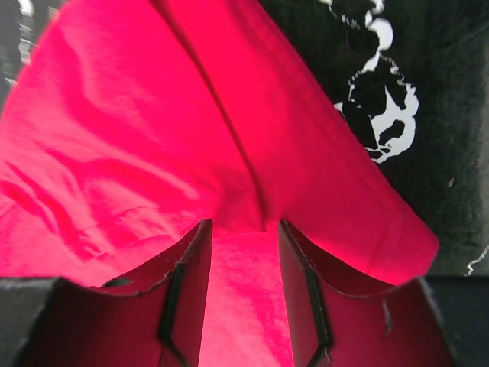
Query: In the approach direction, what's the distance between the fingertips and the red cloth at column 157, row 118?
Result: 3.8 cm in the pointing direction.
Query: distance left right from fingers to the red cloth?
Result: About 4.2 cm to the left.
